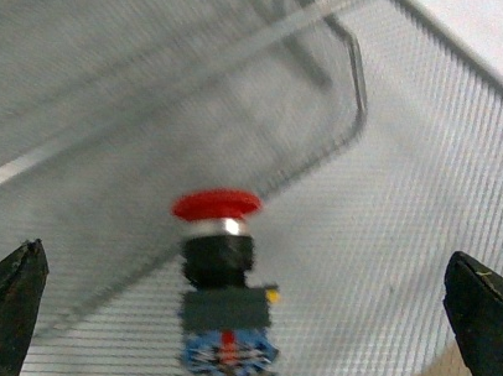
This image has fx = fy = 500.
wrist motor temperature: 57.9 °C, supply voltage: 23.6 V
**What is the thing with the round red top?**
It looks like a push button with a dark body.

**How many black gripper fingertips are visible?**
Two

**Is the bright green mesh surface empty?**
The mesh is grey, not green, and it isn't empty.

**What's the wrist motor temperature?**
The wrist motor temperature is 57.9 °C.

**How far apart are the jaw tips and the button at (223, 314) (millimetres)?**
84 millimeters

